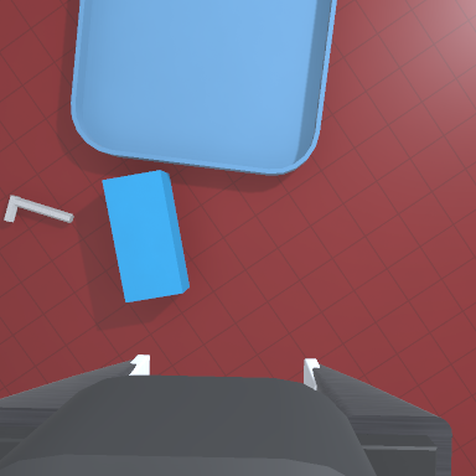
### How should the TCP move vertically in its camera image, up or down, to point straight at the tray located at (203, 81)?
up

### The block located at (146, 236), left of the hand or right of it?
left

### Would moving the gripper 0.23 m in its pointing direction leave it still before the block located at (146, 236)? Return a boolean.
False

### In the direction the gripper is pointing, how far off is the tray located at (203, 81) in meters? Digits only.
0.181

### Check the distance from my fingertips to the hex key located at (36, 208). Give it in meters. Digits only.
0.271

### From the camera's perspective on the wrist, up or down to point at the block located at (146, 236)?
up

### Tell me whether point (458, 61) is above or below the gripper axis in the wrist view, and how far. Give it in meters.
up 0.203

